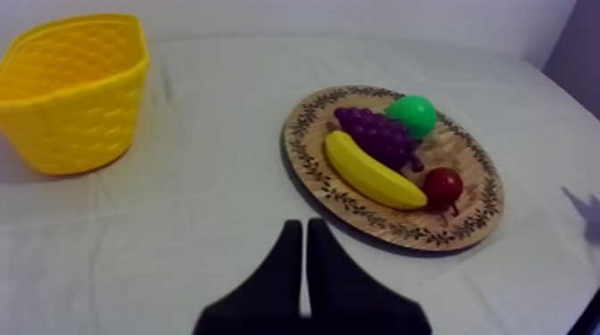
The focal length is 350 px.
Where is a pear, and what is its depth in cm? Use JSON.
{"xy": [410, 115], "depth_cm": 46.1}
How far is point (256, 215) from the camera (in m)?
0.36
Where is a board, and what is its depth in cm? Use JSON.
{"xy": [305, 147], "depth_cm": 43.8}
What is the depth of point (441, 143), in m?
0.51
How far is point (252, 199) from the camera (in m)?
0.37
